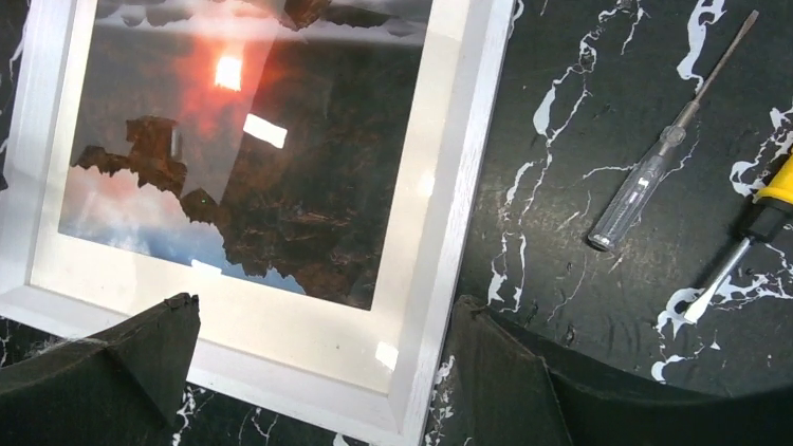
[request] In gripper-forward terms, how far away is the yellow-handled screwdriver from the tips?
[reply] Around 6.2 centimeters to go.
[request] On which side, left or right, of the fingers is the yellow-handled screwdriver?
[reply] Easy: right.
